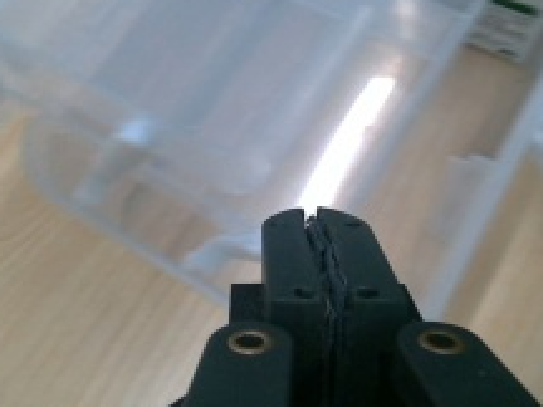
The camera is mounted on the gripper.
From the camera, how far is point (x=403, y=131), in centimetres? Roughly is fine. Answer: Close to 33 cm.
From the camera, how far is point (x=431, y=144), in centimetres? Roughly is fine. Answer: Close to 33 cm.
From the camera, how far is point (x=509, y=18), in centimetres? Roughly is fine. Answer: Close to 31 cm.
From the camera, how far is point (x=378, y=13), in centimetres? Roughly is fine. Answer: Close to 35 cm.
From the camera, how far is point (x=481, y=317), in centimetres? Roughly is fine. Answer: Close to 29 cm.
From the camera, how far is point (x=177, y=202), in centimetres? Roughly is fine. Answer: Close to 33 cm.
